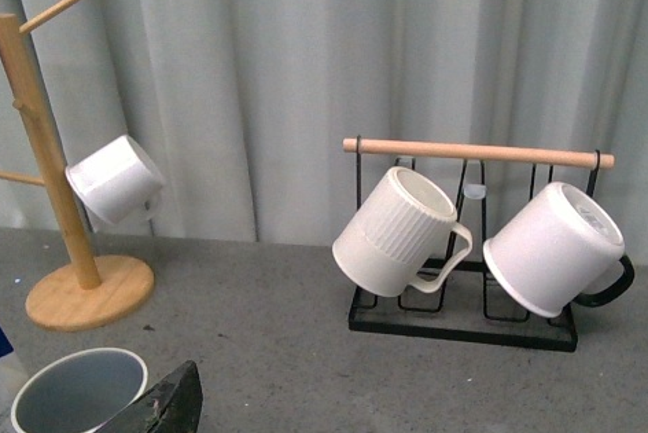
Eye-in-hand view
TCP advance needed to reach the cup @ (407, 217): 34 cm
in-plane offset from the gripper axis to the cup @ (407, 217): 2 cm to the right, then 14 cm down
